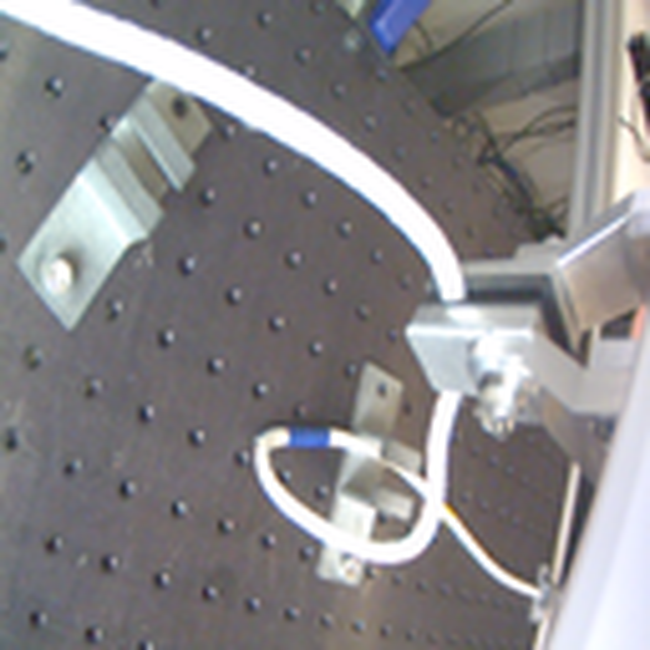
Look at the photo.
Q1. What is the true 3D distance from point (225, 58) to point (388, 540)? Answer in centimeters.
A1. About 22.3 cm, straight-line.

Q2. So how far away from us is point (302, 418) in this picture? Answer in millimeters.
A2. Looks like 272 mm.

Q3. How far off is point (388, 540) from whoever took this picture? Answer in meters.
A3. Roughly 0.315 m.

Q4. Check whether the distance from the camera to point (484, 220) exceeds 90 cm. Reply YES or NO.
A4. NO

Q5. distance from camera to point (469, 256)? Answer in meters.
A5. That's 0.358 m.

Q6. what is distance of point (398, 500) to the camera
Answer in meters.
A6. It's 0.296 m away.

